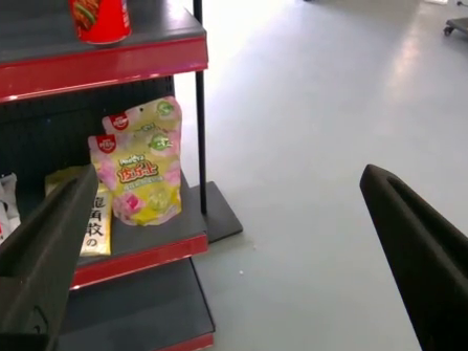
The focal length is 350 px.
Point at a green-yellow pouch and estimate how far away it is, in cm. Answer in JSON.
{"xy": [141, 161], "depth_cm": 68.0}
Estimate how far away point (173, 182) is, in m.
0.722
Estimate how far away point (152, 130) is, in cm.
67.9
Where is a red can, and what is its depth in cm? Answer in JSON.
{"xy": [99, 16], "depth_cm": 39.1}
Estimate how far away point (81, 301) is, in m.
1.079
